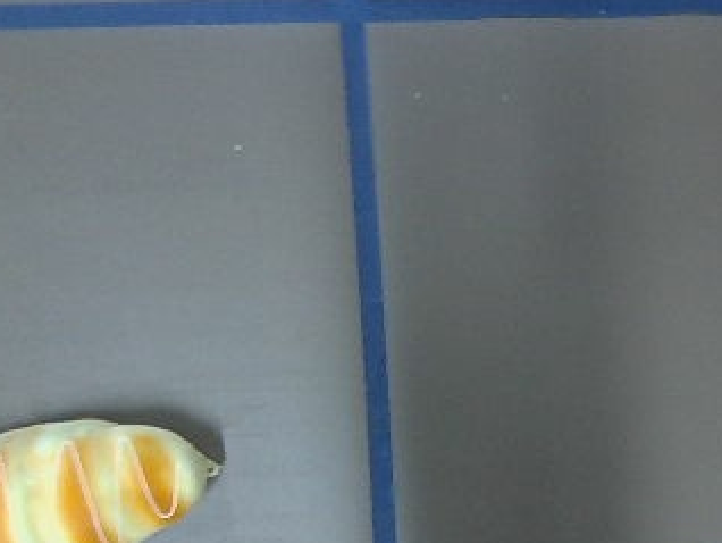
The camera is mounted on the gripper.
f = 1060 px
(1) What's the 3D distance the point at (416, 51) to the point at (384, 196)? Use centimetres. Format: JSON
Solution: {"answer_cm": 6.0}
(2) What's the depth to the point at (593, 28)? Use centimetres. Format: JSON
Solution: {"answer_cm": 42.9}
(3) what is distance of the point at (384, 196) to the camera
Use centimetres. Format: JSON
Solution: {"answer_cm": 43.8}
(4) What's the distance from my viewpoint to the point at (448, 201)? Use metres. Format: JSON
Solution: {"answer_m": 0.436}
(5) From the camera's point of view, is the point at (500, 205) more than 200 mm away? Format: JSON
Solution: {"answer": true}
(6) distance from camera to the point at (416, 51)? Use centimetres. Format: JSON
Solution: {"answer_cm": 43.4}
